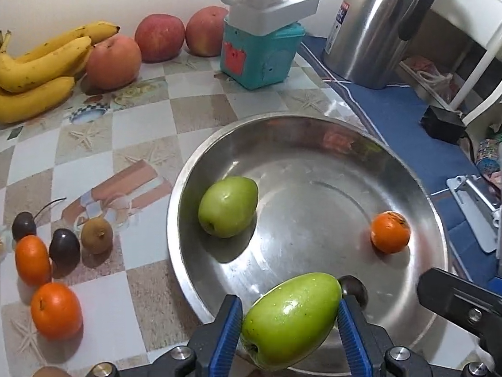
Input: Which is the shorter object by length in real life, the brown fruit at (96, 234) or the bagged green fruit at (293, 318)? Format: JSON
Output: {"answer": "brown fruit"}
Input: The bowl at (325, 178) is fixed in place. Closer to the camera or farther from it: which way does the brown fruit at (96, 234) have to go to reach it? Format: JSON
Output: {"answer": "farther"}
Input: To get to the steel kettle, must the brown fruit at (96, 234) move right or left in the picture? Format: JSON
Output: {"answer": "right"}
Input: I need the brown fruit at (96, 234) at the bowl at (325, 178). Do I move it left or right in the picture? Format: JSON
Output: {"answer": "right"}
Input: From the viewpoint of the camera, is the steel kettle to the right or left of the bagged green fruit at (293, 318)? Format: JSON
Output: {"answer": "right"}
Input: Which direction on screen, down or up, brings the steel kettle to the brown fruit at (96, 234)? Format: JSON
Output: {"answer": "down"}
